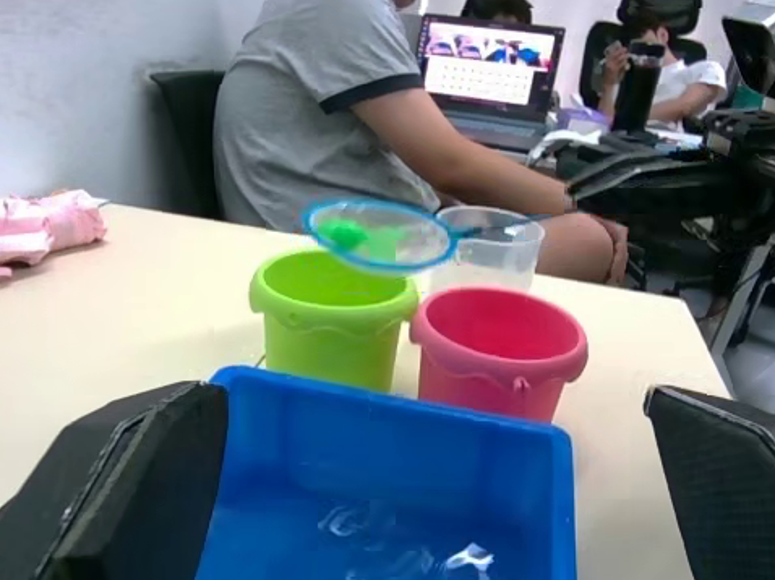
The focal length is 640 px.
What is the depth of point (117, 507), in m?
0.063
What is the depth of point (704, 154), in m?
0.317
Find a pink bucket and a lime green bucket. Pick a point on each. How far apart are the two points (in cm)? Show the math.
Pink bucket: at (521, 365), depth ≈ 38.4 cm
Lime green bucket: at (333, 316), depth ≈ 42.0 cm
Gap in the image plane ≈ 12.2 cm
Depth gap = 42.0 - 38.4 = 3.6 cm
Straight-line distance = sqrt(gap in the image plane^2 + depth gap^2) = sqrt(12.2^2 + 3.6^2) = 12.7 cm
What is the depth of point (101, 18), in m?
0.831
